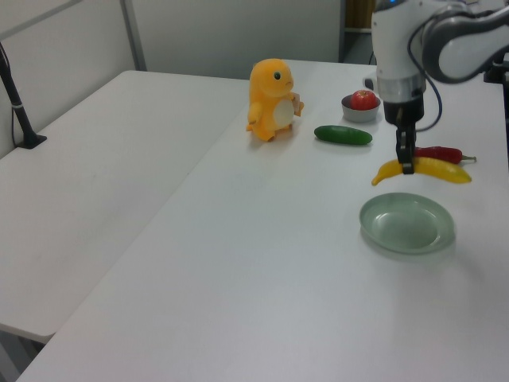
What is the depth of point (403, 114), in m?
0.930
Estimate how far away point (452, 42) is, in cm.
75.2
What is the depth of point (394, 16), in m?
0.824
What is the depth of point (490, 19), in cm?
74.4
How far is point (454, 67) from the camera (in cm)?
76.6
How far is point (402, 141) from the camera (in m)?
0.952
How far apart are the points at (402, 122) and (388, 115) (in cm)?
3.0
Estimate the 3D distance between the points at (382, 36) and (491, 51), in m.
0.181
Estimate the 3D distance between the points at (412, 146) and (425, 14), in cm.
26.1
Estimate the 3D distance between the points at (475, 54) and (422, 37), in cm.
11.5
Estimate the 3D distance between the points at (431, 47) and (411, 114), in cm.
17.7
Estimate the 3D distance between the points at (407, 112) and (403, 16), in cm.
18.4
